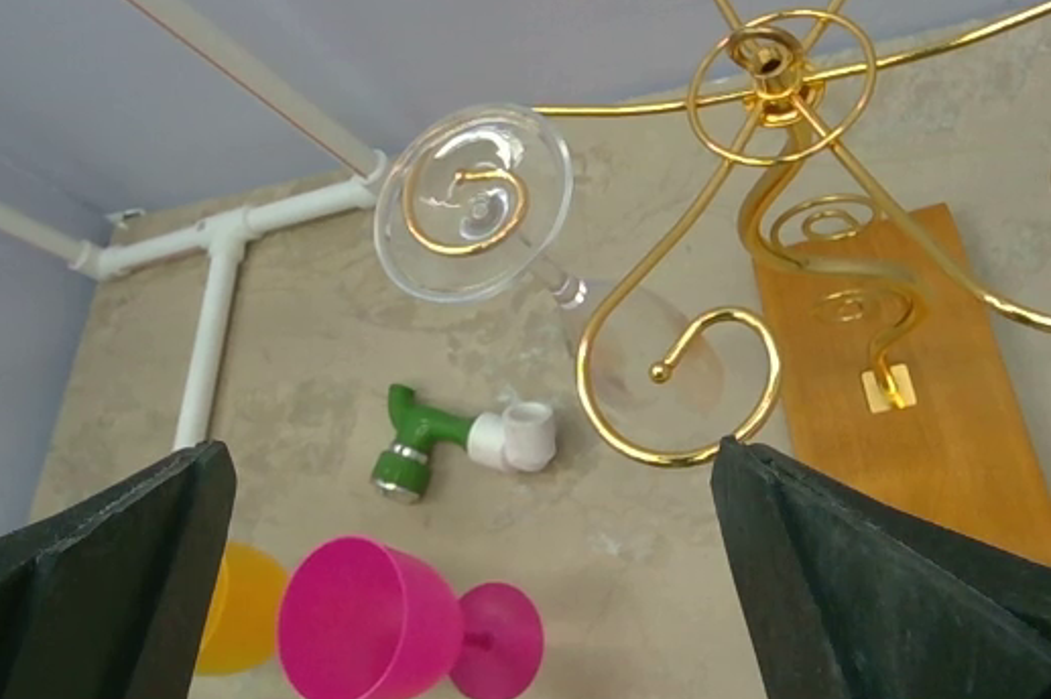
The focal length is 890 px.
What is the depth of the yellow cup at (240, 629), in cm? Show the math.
Actual span ≈ 7.0 cm
Endpoints: (231, 672), (259, 552)
Apparent span = √((259 - 231)² + (672 - 552)²) = 123 px
Depth = focal length × actual span / apparent span = 890 × 7.0 / 123 = 50.7 cm
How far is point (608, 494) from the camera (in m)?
0.583
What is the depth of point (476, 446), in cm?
60.6
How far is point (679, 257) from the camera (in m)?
0.629
